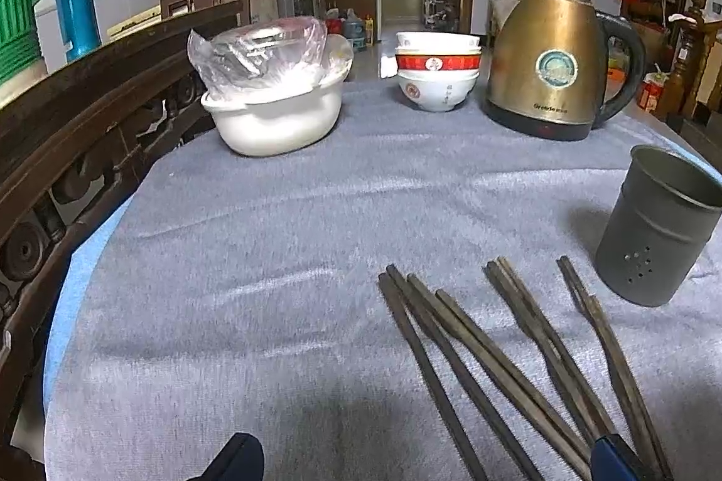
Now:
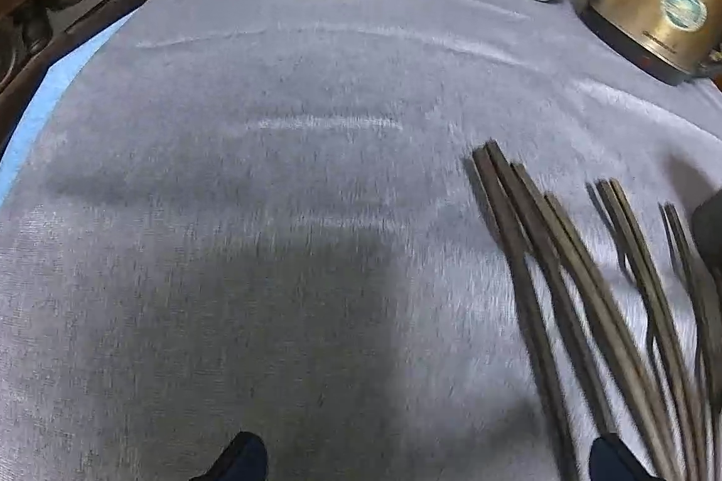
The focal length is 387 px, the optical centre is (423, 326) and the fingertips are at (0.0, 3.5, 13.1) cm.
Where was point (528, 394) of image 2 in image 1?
[442, 440]
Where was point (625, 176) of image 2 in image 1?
[519, 249]
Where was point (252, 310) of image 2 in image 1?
[246, 423]
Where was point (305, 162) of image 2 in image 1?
[269, 313]
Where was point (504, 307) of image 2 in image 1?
[414, 380]
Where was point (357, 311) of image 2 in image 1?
[311, 410]
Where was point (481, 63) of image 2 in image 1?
[391, 196]
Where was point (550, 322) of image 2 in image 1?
[452, 383]
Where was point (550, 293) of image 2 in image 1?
[448, 362]
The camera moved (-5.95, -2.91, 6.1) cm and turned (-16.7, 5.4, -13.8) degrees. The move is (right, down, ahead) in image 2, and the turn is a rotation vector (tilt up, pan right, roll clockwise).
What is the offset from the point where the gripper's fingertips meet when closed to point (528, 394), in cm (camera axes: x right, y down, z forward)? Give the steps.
Same point in image 1: (442, 440)
Lens distortion: small
Corrected for the turn = (442, 440) rotated by (16.7, -5.4, 13.8) degrees = (392, 322)
Disparity in x = 392 - 528 = -136 px
Pixels from centre = 392 - 423 = -31 px
Depth = (focal length * move right - pixels from centre * move ahead) / disparity = (387 * (-5.95) - (-31) * 6.1) / (-136) = (-2302.65 - (-189.1)) / (-136) = -2113.55 / (-136) = 15.5 cm
Right of the camera ~ 4.4 cm
Down from the camera ~ 2.8 cm
From the fingertips = (right, down, depth) - fingertips = (4.4, 2.8, 15.5) - (0.0, 3.5, 13.1) = (4.4, -0.7, 2.4) cm
Would the fingertips close on that exact spot? no
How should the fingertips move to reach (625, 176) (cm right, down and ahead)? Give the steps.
Same point in image 1: (519, 249)
Lens distortion: too large to triangulate
Estimated depth ~ 21.2 cm
Right of the camera ~ 13.1 cm
Down from the camera ~ -9.7 cm
From the fingertips = (right, down, depth) - fingertips = (13.1, -9.7, 21.2) - (0.0, 3.5, 13.1) = (13.1, -13.2, 8.1) cm
Would the fingertips close on that exact spot? no
